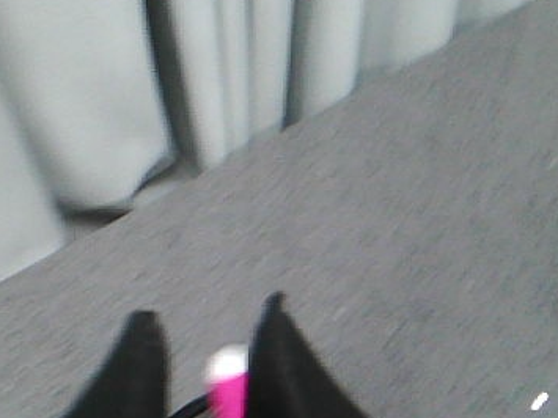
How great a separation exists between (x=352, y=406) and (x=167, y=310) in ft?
1.069

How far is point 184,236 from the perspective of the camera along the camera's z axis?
44.6cm

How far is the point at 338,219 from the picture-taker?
464 millimetres

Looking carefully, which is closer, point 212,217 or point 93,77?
point 93,77

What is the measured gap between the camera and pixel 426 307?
420mm

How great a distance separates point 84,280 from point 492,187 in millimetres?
254

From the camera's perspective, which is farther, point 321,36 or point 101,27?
point 321,36

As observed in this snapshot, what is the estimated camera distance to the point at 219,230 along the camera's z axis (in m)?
0.451

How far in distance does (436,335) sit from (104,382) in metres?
0.336

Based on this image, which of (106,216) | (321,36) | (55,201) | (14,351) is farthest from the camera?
(321,36)

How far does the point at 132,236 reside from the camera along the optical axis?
443 millimetres

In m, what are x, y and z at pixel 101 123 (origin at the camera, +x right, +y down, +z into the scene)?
(-0.106, -0.051, 0.453)

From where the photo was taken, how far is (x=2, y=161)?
1.216ft

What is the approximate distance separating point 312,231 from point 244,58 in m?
0.118

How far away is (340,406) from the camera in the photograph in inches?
3.44

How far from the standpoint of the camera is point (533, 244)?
460 mm

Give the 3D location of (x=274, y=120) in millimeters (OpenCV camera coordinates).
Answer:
(-3, -63, 552)

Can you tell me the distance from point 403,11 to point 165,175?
0.740 ft

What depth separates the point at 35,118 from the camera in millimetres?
418

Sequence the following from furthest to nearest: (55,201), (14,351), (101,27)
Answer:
1. (55,201)
2. (101,27)
3. (14,351)

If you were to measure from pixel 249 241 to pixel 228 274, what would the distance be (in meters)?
0.028

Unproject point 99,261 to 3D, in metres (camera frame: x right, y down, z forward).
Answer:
(-0.099, 0.029, 0.427)

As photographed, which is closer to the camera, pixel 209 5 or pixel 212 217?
pixel 209 5
